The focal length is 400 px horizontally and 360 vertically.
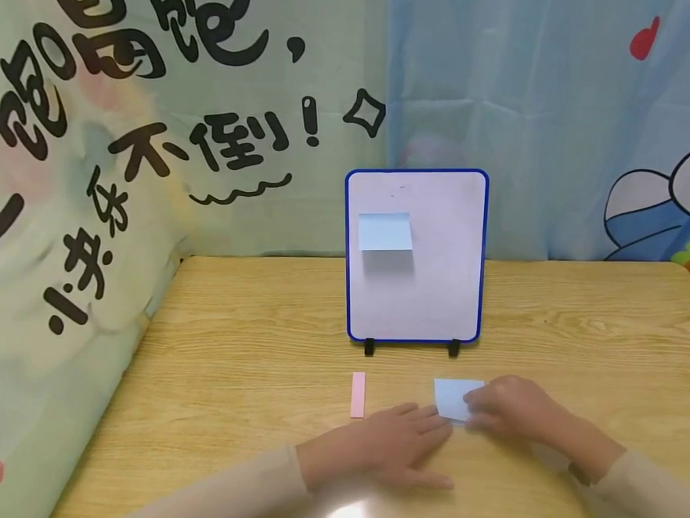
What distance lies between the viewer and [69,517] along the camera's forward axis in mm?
518

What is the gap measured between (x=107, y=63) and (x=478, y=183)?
528 millimetres

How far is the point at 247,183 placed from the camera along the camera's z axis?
68.3cm

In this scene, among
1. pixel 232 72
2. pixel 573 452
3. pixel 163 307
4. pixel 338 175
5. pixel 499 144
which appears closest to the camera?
pixel 573 452

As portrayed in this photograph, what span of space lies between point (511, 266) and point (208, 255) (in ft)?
2.019

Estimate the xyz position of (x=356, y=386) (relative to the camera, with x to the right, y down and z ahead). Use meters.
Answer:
(0.019, 0.218, 0.614)

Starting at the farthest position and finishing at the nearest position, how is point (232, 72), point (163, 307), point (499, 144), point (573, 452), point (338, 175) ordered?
1. point (163, 307)
2. point (338, 175)
3. point (499, 144)
4. point (232, 72)
5. point (573, 452)

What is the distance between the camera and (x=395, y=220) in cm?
60.3

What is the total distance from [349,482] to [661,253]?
745 millimetres

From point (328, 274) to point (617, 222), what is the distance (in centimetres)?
55.9

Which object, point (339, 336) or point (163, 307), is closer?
point (339, 336)

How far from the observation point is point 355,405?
1.944ft

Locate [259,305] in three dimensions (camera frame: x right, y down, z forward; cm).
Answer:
(-15.5, 9.5, 74.5)

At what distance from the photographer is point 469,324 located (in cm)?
62.1

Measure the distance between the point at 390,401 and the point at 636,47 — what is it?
60.9cm

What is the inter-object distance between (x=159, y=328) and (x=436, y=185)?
0.544 meters

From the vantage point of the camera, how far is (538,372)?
59.9cm

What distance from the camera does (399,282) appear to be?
0.621m

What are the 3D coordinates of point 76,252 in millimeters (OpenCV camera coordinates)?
(-325, -8, 512)

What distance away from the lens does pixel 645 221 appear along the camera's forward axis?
0.698m

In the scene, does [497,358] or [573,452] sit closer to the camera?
[573,452]

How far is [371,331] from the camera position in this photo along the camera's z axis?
0.641m

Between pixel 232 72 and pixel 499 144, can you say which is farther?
pixel 499 144
